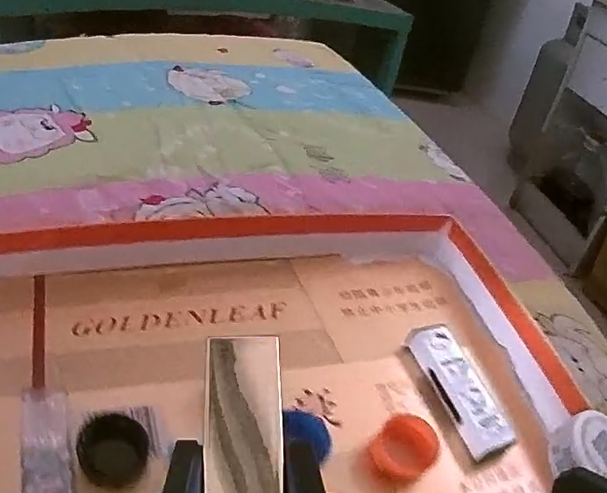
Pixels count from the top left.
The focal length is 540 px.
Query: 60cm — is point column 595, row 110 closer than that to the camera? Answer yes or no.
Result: No.
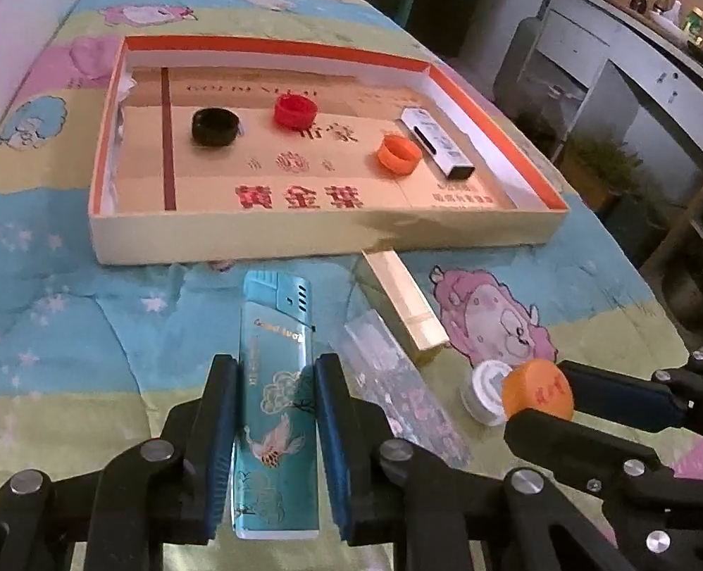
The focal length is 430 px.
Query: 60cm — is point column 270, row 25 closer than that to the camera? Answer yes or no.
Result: Yes.
